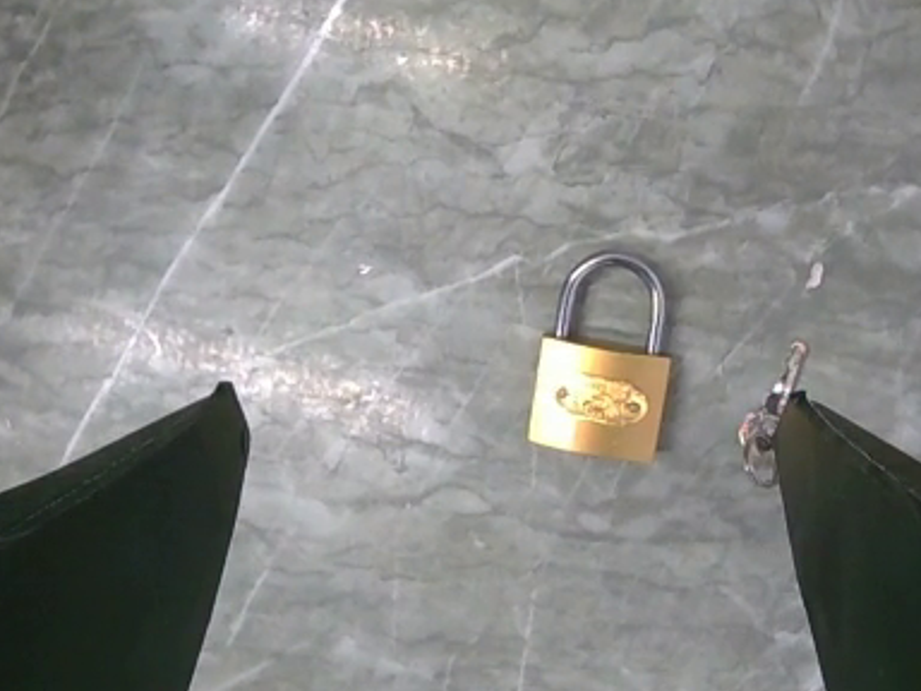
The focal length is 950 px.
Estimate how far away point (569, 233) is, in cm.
27.0
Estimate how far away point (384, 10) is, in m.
0.270
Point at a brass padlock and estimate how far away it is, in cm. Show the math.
Position in the image: (600, 397)
Endpoints: (591, 455), (620, 253)
Span in the image = sqrt((620 - 591)^2 + (455 - 253)^2) = 204 px
True span: about 5.7 cm
Depth = focal length * true span / span in the image = 950 * 5.7 / 204 = 26.5 cm
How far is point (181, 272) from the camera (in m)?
0.290
